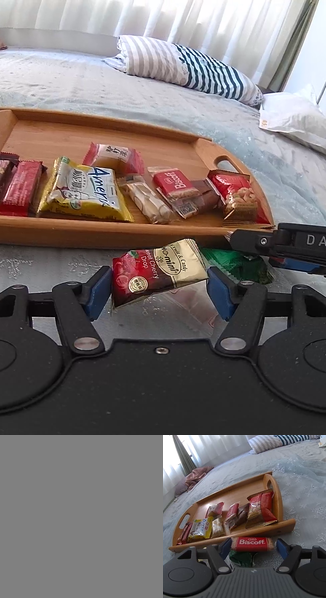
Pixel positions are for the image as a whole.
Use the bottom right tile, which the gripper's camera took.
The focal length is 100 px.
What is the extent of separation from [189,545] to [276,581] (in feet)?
0.79

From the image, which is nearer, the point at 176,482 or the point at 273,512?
the point at 273,512

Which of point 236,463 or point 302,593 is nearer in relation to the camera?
point 302,593

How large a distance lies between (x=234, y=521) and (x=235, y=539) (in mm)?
93

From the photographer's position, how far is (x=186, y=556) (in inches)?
2.97

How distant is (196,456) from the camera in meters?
1.41

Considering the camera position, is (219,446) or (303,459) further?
(219,446)

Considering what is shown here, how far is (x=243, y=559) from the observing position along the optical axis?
0.489 feet

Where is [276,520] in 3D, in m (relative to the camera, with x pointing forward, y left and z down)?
(0.167, -0.052, 0.006)

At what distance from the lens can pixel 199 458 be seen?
1444mm

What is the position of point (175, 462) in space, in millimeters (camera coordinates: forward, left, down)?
(1187, 1104, -819)

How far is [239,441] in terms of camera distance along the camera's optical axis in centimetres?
126.0

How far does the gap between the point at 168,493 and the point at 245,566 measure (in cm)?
146.4

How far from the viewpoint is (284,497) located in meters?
0.24

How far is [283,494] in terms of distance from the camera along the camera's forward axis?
0.24 m

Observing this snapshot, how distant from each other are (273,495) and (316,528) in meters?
0.11

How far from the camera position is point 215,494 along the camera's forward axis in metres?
0.41
